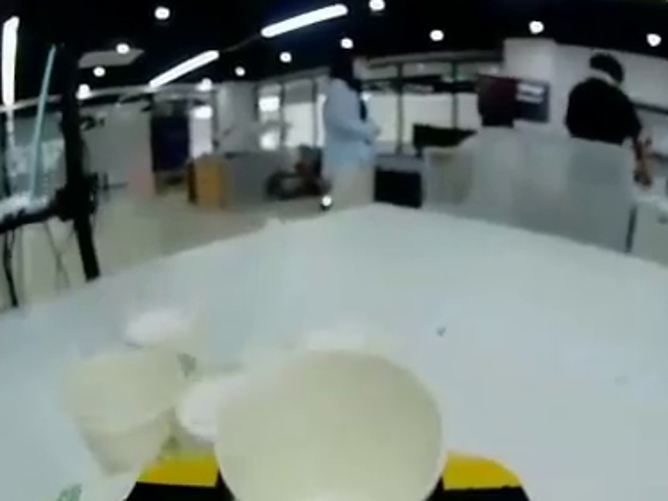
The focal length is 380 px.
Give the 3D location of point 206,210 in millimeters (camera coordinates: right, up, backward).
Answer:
(-1863, 617, -5368)

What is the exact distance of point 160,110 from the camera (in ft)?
17.133

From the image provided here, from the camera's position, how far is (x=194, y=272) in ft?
1.899

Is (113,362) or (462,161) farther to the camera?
(462,161)

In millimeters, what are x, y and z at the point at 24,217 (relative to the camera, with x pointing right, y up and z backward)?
(-463, 63, -429)

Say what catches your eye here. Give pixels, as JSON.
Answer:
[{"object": "paper cup", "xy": [330, 457]}]

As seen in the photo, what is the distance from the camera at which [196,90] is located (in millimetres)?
5147

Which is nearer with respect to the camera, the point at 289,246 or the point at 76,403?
the point at 76,403

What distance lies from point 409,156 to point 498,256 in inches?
165.14

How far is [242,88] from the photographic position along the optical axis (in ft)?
17.697

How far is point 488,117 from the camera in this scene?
2528 millimetres

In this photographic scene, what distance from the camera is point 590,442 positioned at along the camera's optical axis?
21.4cm

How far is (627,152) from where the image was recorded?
68.5cm

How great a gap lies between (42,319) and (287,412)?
1.646 feet

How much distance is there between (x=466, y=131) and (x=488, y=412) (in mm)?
5354

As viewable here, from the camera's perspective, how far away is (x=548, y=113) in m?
2.452

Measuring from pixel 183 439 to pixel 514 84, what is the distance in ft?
9.896

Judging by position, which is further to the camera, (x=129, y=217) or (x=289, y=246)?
(x=129, y=217)
